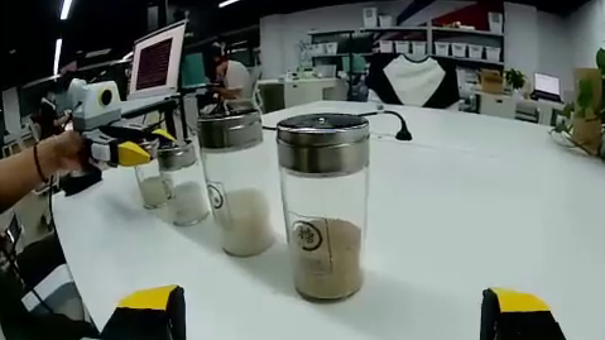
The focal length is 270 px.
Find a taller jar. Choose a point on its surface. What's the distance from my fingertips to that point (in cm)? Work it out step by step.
Where the fingertips would meet: pixel (356, 280), depth ≈ 12.8 cm
Taller jar: pixel (323, 149), depth ≈ 13.2 cm
Ahead = object depth - fingertip depth = 13.2 - 12.8 = 0.4 cm
Right of the fingertips ≈ -1.6 cm
Down from the fingertips ≈ -6.6 cm
Distance = sqrt(ahead^2 + right^2 + down^2) = sqrt(0.4^2 + (-1.6)^2 + (-6.6)^2) = 6.8 cm
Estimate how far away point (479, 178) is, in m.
0.363
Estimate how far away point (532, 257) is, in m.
0.191
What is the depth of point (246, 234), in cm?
21.2
